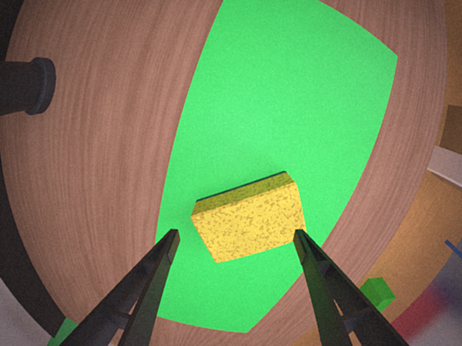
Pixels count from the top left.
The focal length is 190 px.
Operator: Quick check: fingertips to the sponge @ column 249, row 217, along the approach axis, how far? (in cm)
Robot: 7.4 cm
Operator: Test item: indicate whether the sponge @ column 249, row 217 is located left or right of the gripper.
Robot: right
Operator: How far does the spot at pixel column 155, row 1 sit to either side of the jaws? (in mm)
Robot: 94 mm to the left
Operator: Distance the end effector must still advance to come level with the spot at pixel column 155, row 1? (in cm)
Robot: 12.2 cm
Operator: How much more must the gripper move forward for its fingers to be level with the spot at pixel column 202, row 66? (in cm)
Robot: 11.8 cm
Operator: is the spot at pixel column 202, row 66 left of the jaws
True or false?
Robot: true
